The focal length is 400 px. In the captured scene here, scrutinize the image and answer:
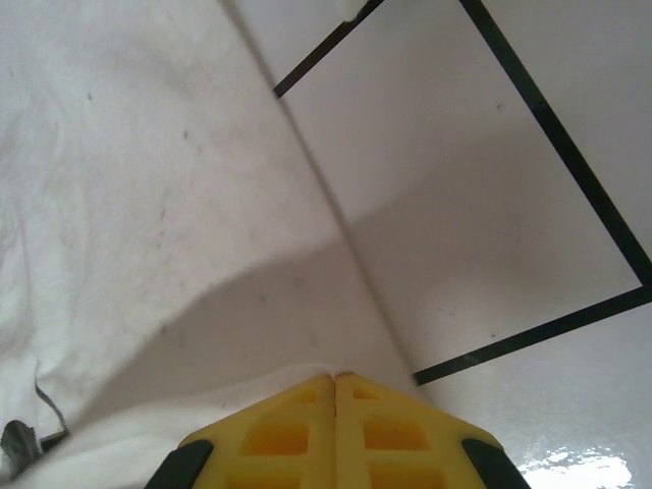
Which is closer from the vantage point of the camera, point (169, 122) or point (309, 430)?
point (309, 430)

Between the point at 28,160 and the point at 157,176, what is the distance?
0.10m

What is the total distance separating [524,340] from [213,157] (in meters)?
0.12

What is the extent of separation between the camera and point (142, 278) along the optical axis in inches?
6.85

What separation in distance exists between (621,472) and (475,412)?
35mm

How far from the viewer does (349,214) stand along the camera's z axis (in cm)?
12.4

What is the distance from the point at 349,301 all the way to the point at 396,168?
0.142 ft

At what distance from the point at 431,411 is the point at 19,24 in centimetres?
24.5

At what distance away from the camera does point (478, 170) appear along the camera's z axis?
105mm

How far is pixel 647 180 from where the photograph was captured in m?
0.09

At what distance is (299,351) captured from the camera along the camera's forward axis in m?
0.14

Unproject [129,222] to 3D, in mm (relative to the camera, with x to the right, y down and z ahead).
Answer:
(-85, -11, 173)

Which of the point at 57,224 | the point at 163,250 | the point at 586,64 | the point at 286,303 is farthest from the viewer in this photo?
the point at 57,224

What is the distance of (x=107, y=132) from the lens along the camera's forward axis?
6.81 inches

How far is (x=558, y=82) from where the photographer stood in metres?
0.09

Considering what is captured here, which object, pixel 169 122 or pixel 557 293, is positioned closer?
pixel 557 293

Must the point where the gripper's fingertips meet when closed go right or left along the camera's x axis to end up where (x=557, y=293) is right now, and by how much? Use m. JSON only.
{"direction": "right", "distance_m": 0.056}

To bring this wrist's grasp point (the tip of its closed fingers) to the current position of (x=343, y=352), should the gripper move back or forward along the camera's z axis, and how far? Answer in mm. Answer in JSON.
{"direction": "forward", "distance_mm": 38}

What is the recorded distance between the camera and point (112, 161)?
0.17 meters

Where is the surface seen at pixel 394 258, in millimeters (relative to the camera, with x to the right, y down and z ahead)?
(20, 3, 119)

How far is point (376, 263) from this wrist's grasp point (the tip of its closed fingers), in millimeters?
44

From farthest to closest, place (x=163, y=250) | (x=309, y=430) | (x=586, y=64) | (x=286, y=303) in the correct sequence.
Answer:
1. (x=163, y=250)
2. (x=286, y=303)
3. (x=586, y=64)
4. (x=309, y=430)

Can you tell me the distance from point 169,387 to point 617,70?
0.608 ft

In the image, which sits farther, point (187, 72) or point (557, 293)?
point (187, 72)

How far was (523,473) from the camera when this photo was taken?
110mm

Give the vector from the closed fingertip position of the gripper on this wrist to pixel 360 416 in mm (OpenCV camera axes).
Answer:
(4, -5, -23)

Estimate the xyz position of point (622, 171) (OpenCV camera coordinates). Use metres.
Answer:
(0.068, -0.018, 0.090)
